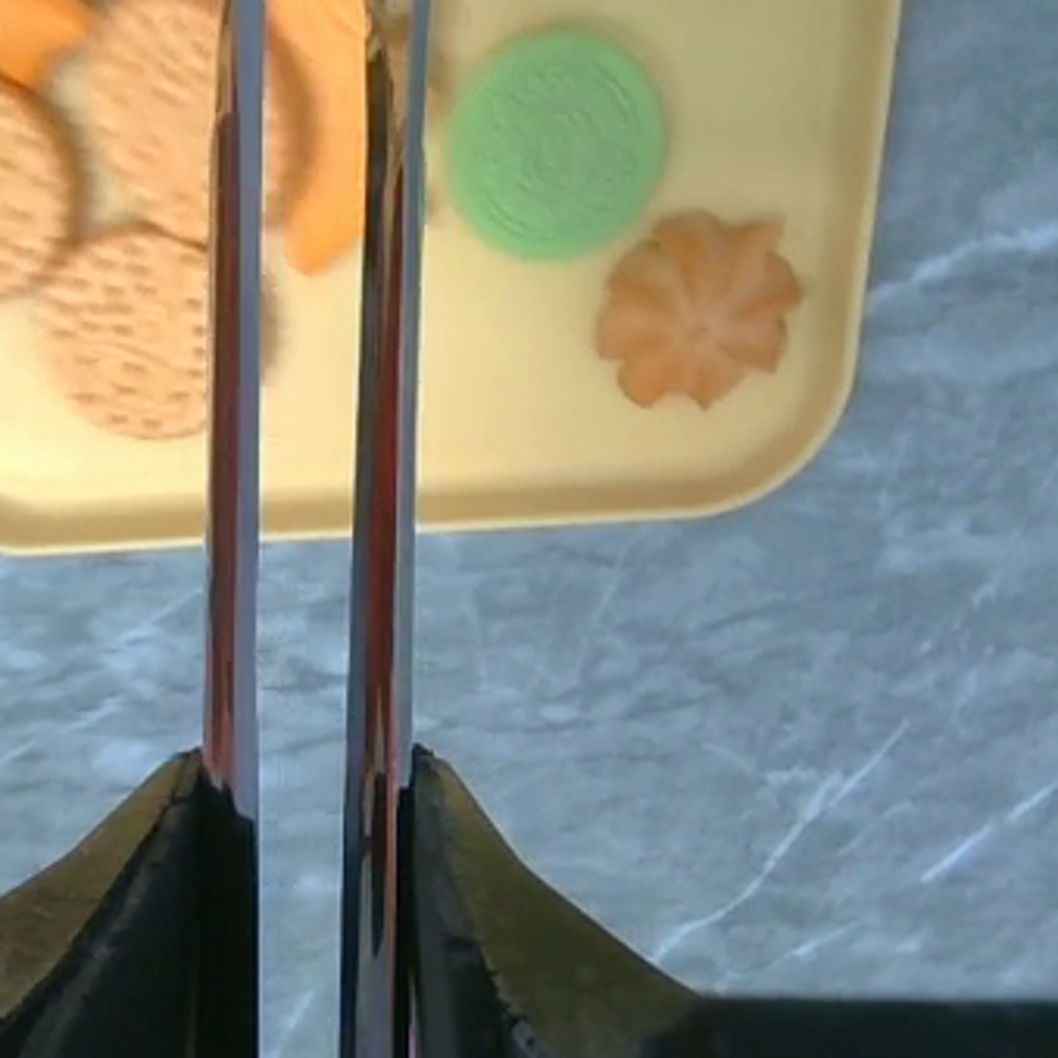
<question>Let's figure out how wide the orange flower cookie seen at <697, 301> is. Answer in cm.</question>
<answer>3.9 cm.</answer>
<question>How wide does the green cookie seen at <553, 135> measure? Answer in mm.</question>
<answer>45 mm.</answer>
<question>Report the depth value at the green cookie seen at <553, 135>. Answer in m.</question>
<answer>0.246 m.</answer>
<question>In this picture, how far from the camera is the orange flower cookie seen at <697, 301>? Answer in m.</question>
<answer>0.262 m.</answer>
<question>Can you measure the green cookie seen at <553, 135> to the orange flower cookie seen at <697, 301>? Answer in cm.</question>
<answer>4.7 cm.</answer>
